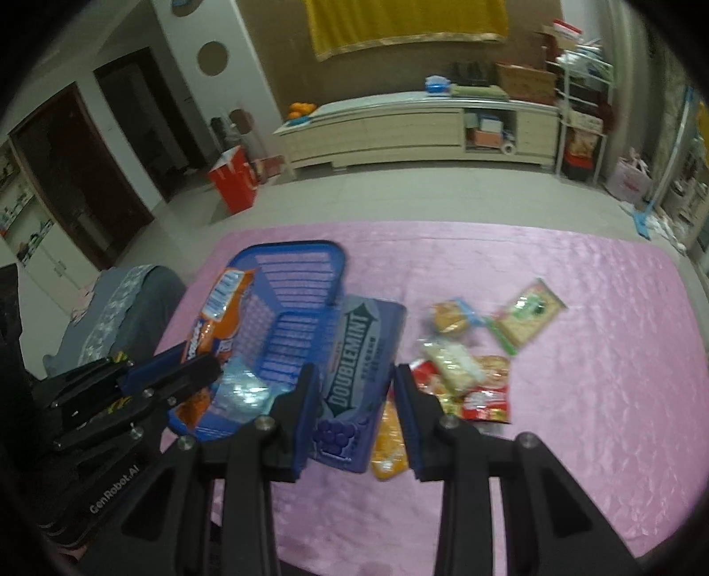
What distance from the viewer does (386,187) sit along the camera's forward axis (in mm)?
1389

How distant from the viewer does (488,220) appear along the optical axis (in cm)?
108.6

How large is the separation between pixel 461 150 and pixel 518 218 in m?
0.570

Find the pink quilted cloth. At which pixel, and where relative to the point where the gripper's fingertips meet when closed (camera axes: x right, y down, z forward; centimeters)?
[576, 399], offset (28.3, 9.0, 11.5)

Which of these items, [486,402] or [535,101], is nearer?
[486,402]

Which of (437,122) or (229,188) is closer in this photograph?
(437,122)

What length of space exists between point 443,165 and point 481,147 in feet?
0.879

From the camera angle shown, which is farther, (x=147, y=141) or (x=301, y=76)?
(x=147, y=141)

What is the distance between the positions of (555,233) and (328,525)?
1.947ft

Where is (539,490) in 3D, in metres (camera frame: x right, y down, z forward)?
(0.049, 0.050, 0.046)

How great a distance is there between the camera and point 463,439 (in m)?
0.068

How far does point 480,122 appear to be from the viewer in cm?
116.5

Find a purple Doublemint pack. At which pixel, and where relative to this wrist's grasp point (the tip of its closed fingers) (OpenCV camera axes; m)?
(359,355), offset (0.001, -0.012, -0.011)

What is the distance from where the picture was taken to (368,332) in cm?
12.2

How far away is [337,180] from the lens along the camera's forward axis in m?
1.561

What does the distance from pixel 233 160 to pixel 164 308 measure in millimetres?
1170

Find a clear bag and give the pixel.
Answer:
(244, 395)

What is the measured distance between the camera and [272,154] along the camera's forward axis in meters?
1.917

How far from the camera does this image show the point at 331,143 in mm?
1451

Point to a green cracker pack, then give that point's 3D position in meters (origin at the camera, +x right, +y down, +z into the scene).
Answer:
[527,317], at (0.236, 0.023, 0.318)

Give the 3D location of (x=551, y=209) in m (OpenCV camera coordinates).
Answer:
(0.977, -0.457, 1.041)
